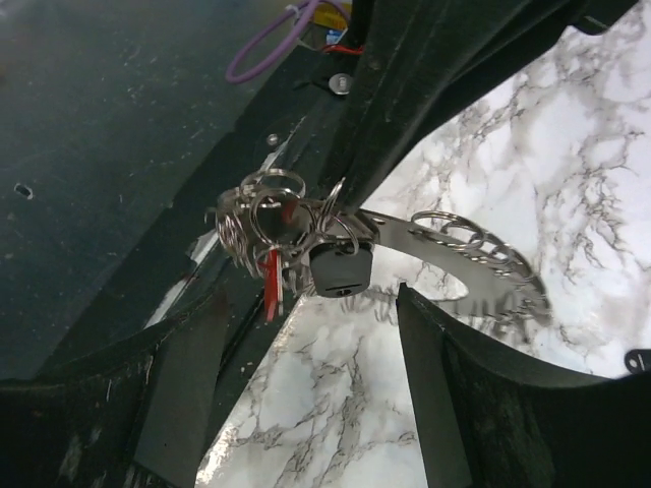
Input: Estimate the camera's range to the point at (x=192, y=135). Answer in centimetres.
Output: It's roughly 40.7 cm from the lens.
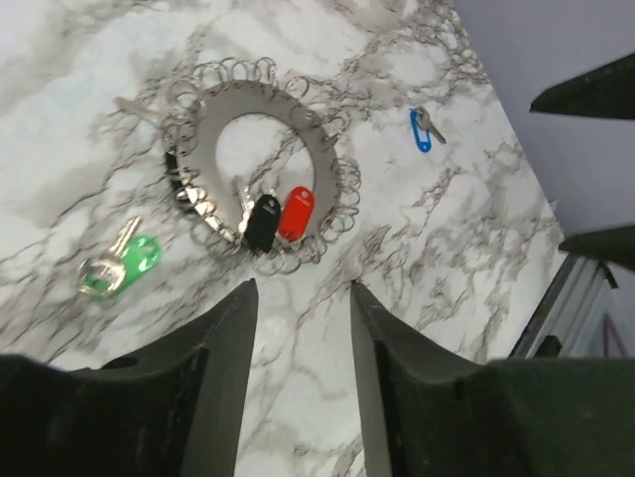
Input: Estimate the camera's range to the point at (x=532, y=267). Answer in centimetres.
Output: It's roughly 49.7 cm from the lens.
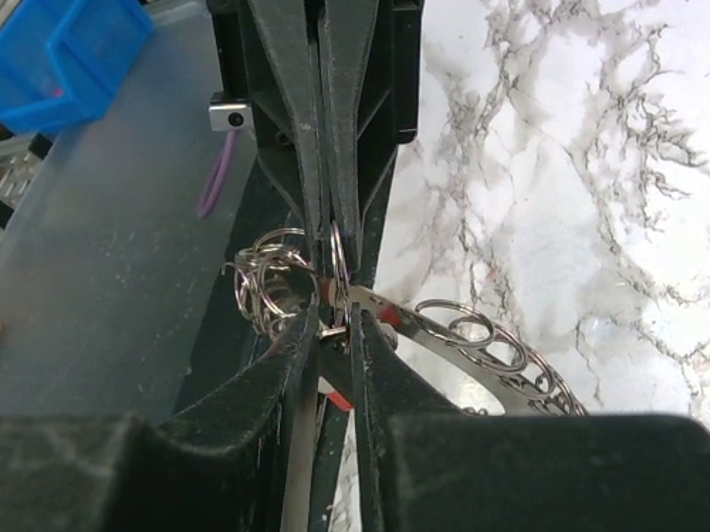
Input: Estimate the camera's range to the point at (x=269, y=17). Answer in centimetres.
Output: It's roughly 15.2 cm from the lens.
